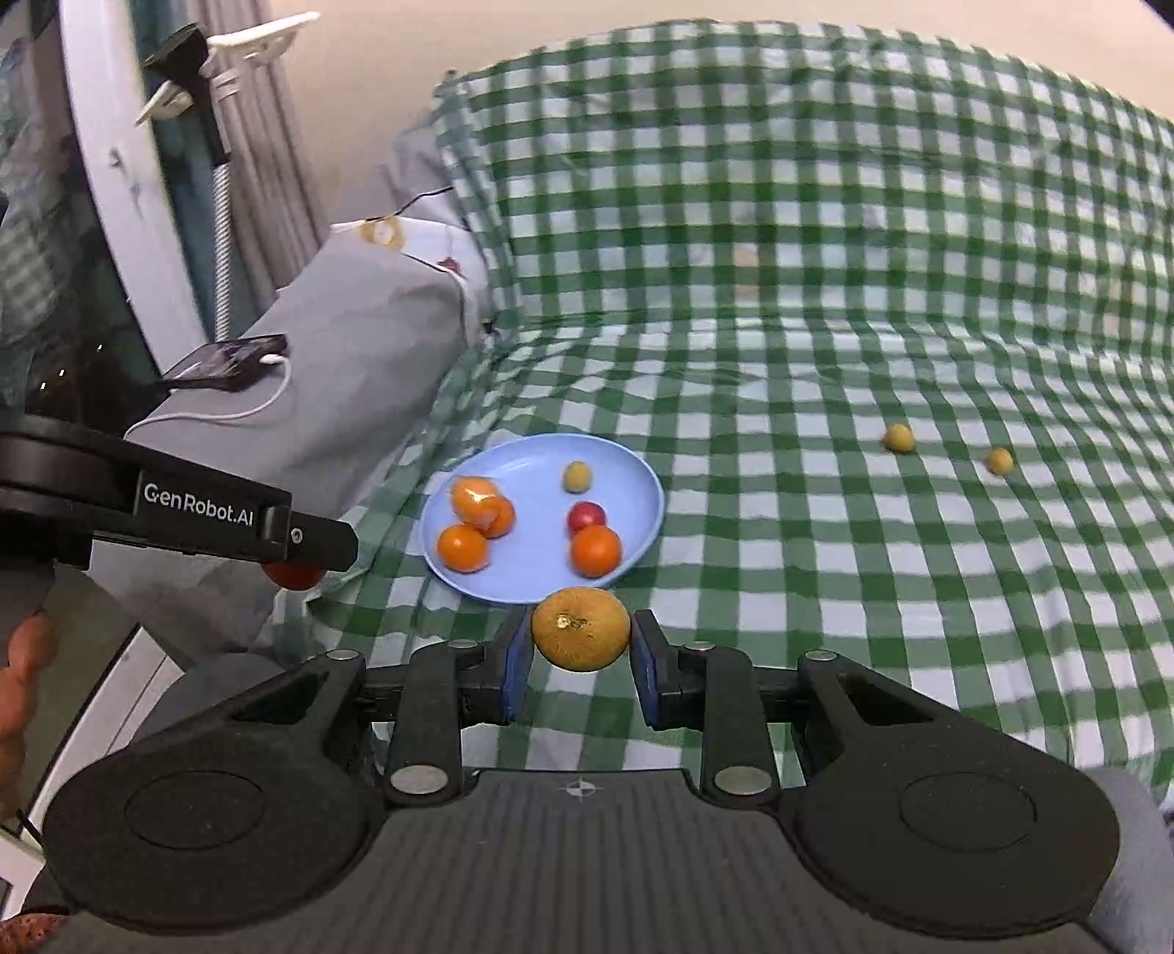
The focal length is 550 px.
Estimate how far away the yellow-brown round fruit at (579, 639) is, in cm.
13.9
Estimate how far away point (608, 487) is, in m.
0.461
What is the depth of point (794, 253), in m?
0.631
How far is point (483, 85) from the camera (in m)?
0.613
